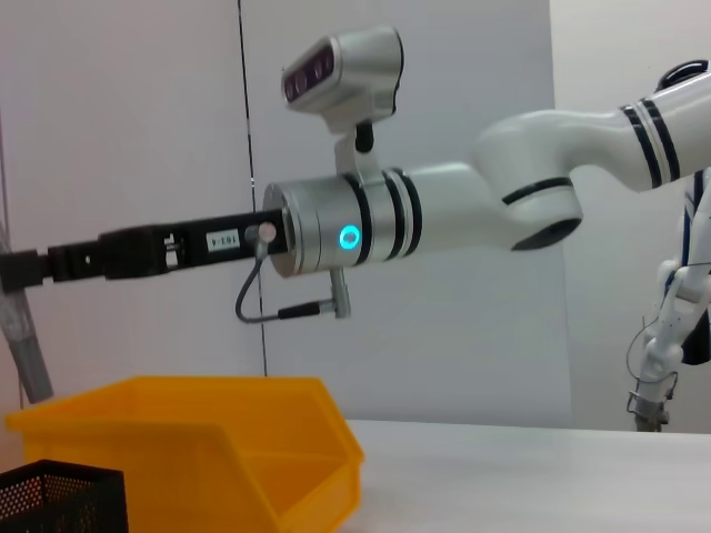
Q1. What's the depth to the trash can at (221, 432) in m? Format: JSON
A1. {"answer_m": 0.41}

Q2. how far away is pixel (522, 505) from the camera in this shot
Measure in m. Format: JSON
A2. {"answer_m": 0.54}

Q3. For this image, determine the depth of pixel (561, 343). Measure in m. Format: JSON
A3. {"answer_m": 0.80}

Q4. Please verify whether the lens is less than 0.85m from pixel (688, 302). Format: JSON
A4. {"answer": false}

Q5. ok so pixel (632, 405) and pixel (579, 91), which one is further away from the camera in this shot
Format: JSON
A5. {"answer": "pixel (579, 91)"}

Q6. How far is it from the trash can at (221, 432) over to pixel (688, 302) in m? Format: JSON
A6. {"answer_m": 1.63}

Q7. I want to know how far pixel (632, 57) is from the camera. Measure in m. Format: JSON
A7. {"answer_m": 2.20}

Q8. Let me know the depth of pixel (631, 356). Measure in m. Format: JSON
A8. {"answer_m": 1.96}

